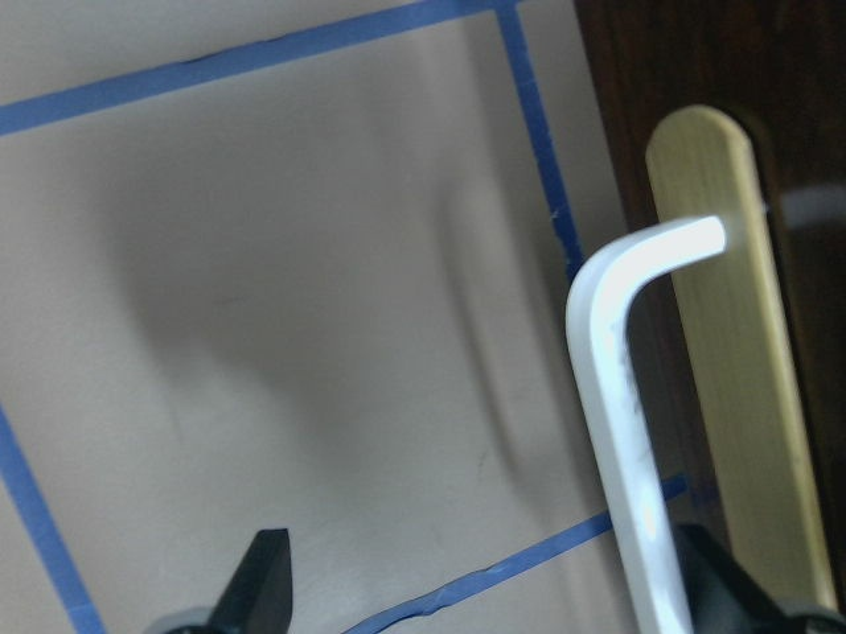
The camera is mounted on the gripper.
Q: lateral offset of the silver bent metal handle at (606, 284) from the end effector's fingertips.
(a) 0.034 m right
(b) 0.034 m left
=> (a)
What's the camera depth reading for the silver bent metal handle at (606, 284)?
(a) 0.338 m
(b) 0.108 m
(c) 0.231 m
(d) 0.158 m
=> (d)
